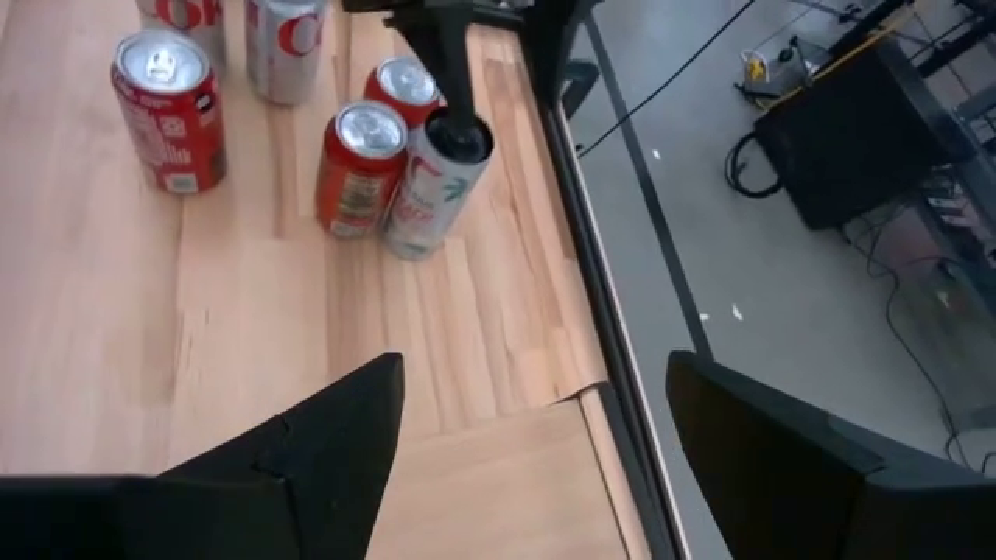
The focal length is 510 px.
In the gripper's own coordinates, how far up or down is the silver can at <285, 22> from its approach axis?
4.5 in up
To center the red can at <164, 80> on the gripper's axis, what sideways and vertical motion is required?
9.1 in left, 2.6 in up
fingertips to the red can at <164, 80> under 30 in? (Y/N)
Y
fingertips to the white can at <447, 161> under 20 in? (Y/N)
Y
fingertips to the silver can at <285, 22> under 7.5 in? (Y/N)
N
